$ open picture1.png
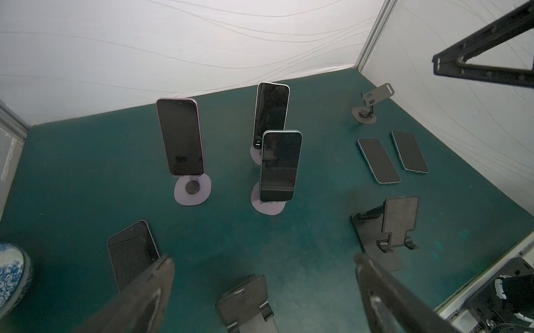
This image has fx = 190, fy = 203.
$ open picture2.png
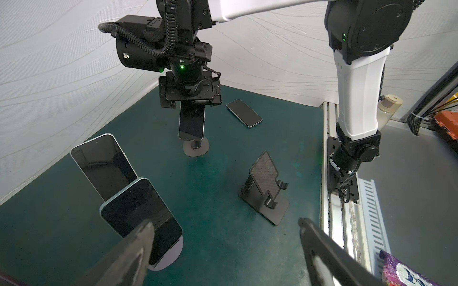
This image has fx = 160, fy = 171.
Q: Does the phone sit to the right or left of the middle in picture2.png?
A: left
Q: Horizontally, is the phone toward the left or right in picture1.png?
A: left
